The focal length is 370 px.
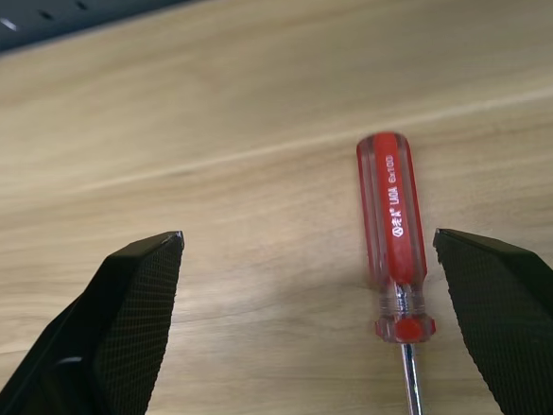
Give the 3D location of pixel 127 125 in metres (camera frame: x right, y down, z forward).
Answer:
(-0.090, -0.050, 0.225)

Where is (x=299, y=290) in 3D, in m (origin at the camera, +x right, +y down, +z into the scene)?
(0.011, 0.039, 0.177)

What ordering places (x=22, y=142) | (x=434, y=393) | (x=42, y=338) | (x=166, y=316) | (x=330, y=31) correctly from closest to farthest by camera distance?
(x=42, y=338), (x=166, y=316), (x=434, y=393), (x=330, y=31), (x=22, y=142)

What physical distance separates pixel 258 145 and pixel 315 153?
3.1cm

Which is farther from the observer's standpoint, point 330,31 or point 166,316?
point 330,31

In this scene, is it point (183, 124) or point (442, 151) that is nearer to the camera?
point (442, 151)

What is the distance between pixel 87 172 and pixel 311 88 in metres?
0.14

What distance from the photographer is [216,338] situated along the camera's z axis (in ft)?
0.59

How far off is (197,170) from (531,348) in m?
0.17

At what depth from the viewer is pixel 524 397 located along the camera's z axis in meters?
0.07

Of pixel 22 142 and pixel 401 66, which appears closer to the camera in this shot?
pixel 401 66

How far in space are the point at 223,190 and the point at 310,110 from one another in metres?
0.06

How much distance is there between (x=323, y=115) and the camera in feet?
0.64

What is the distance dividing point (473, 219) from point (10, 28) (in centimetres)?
30.5

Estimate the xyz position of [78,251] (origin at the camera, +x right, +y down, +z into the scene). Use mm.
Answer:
(-113, 26, 213)

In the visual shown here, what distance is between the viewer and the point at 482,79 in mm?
177

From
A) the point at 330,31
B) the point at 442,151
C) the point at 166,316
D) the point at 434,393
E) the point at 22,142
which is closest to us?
the point at 166,316

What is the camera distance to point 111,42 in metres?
0.24

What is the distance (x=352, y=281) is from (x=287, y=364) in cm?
4.8

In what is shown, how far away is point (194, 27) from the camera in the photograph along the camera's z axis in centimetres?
22.9

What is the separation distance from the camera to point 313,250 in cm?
18.0

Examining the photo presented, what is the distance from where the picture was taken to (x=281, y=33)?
212 mm

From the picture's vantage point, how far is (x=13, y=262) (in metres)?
0.22
